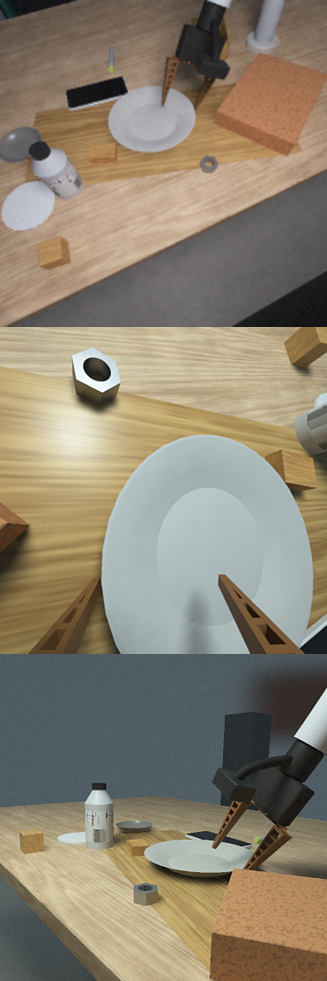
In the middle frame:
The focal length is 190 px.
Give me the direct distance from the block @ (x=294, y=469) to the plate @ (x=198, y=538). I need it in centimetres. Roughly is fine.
14 centimetres
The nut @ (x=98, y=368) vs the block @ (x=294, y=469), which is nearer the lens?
I'd say the nut.
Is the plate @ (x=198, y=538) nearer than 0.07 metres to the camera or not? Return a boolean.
False
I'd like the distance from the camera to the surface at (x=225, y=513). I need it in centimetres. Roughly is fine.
Roughly 18 centimetres from the viewpoint.
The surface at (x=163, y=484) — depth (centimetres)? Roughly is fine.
It's 15 centimetres away.
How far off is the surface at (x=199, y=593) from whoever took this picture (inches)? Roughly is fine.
Maybe 6 inches.
